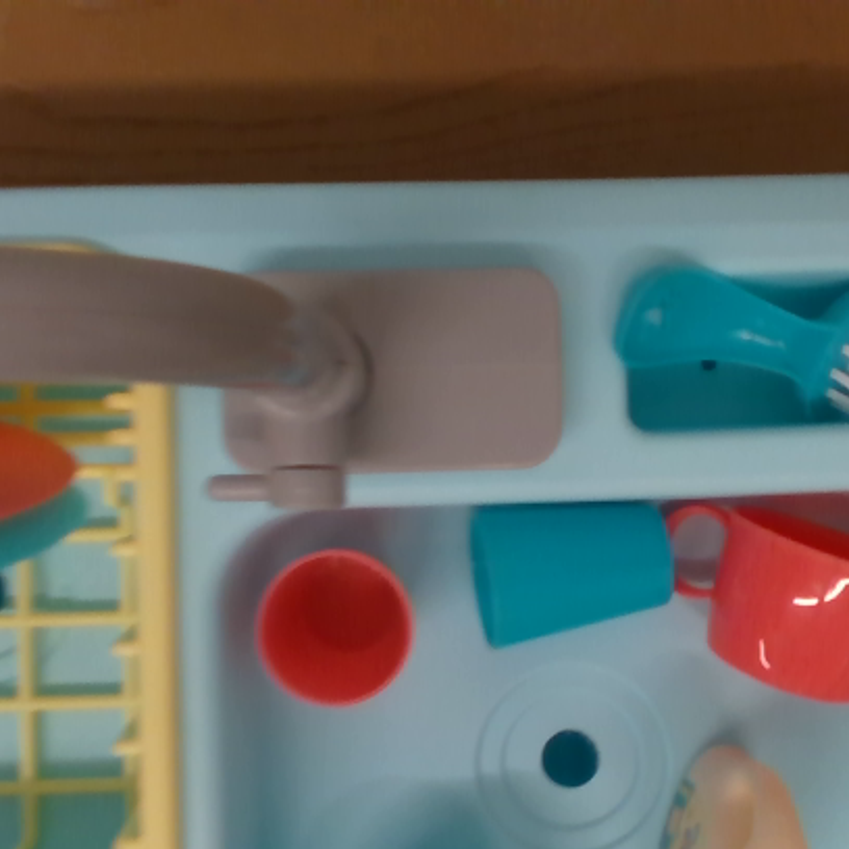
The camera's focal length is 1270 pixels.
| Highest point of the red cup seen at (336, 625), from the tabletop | 9 cm. |
